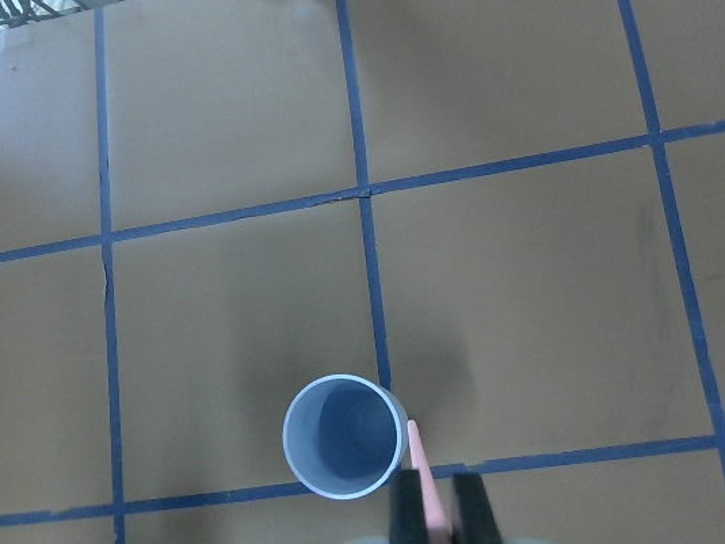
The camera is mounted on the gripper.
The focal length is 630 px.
(1) Depth to the spot at pixel (145, 357), please.
[a] 0.897 m
[b] 0.351 m
[c] 0.561 m
[d] 0.219 m
Solution: c
(2) Give the depth of the spot at pixel (370, 90) relative to the camera.
[a] 1.500 m
[b] 0.916 m
[c] 0.560 m
Solution: c
(3) the camera and the spot at pixel (496, 333) less than 0.39 m apart?
[a] Yes
[b] No
Solution: b
(4) Would you say the spot at pixel (724, 149) lies more than 0.9 m from where the camera is?
[a] Yes
[b] No
Solution: b
(5) I'm wondering how far the spot at pixel (724, 149) is from the spot at pixel (496, 333).
[a] 0.356 m
[b] 0.231 m
Solution: b
(6) What distance separates the spot at pixel (141, 368) from the camera?
[a] 0.280 m
[b] 0.560 m
Solution: b
(7) Find the depth of the spot at pixel (622, 231).
[a] 0.333 m
[b] 0.489 m
Solution: b
(8) what is distance of the spot at pixel (721, 508) to the camera
[a] 0.438 m
[b] 0.890 m
[c] 0.215 m
[d] 1.810 m
Solution: a
